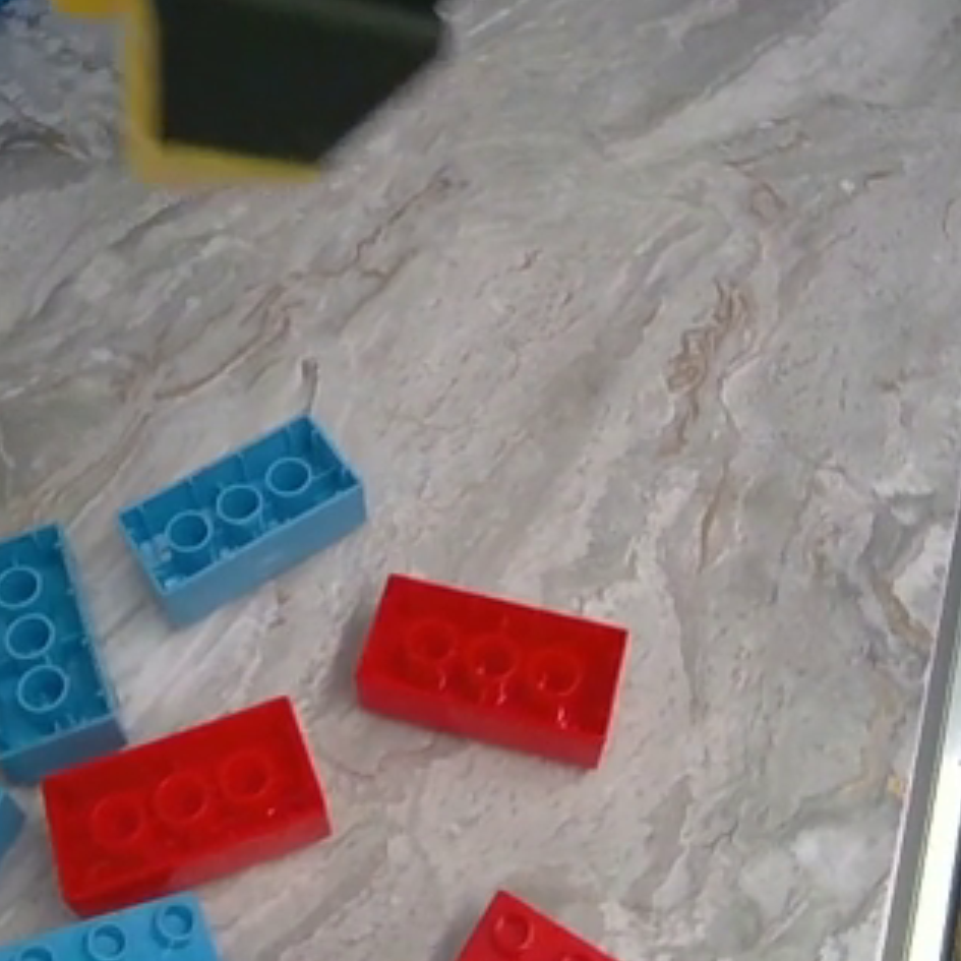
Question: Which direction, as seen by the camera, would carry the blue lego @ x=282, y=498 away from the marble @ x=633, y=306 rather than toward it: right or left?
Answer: Left.

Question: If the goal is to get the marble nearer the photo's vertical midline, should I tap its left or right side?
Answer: Right.

